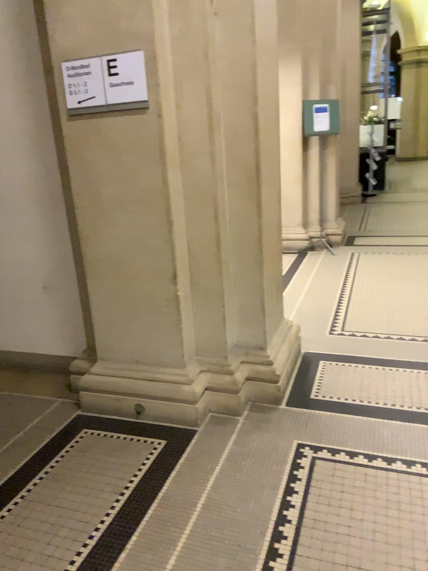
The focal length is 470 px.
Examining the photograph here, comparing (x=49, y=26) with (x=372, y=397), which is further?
(x=372, y=397)

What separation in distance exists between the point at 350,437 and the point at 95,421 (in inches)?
52.2

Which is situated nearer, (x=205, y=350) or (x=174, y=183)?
(x=174, y=183)

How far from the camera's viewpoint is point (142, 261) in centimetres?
239

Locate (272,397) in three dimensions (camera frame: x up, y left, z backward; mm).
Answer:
(-658, -329, -2633)

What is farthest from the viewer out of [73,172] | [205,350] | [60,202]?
[60,202]

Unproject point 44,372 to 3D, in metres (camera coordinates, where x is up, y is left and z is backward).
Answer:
(-0.62, 1.13, -3.15)

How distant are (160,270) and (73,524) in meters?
1.17

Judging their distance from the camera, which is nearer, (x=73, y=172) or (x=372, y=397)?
(x=73, y=172)

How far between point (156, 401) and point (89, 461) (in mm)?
454

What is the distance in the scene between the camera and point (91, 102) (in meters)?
2.21

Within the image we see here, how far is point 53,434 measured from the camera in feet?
8.02

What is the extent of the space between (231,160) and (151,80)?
0.53 meters

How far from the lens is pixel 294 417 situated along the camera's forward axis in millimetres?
2479

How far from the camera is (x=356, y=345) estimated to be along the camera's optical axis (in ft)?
10.7

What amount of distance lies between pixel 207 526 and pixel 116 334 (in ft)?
3.66

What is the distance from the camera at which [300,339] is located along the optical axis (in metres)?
3.39

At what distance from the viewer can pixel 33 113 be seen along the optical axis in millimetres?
2705

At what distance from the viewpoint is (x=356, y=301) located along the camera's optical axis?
411 centimetres

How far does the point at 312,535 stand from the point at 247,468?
1.43ft

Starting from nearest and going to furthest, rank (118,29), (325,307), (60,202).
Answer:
1. (118,29)
2. (60,202)
3. (325,307)

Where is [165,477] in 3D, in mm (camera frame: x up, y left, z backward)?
(-875, 212, -2080)

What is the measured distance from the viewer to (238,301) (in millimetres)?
2594
